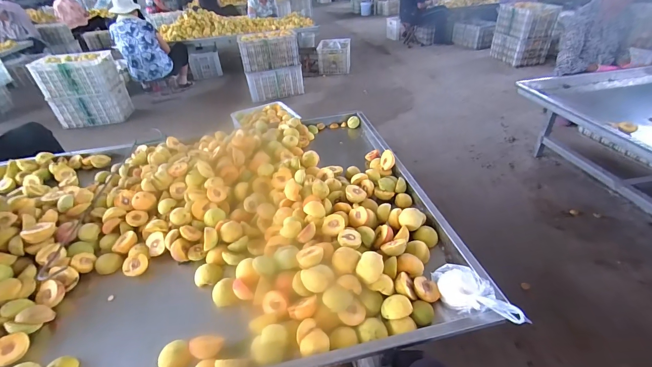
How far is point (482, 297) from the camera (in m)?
0.61
